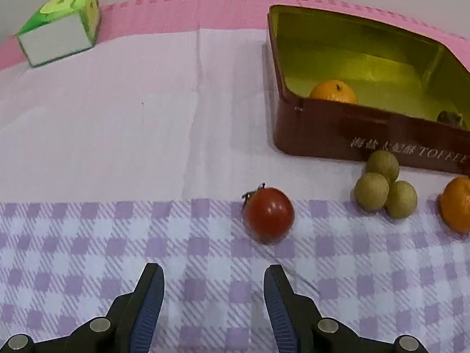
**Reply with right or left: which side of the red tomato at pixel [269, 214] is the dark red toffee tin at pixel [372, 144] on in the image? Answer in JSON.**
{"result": "right"}

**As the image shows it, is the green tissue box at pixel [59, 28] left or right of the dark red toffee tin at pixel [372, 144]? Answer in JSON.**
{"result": "left"}

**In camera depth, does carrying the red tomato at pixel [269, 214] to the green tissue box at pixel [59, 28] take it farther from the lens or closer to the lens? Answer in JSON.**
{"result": "farther"}

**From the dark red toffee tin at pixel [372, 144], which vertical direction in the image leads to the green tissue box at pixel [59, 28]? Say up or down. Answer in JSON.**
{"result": "up"}

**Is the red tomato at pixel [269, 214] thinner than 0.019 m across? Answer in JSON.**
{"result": false}

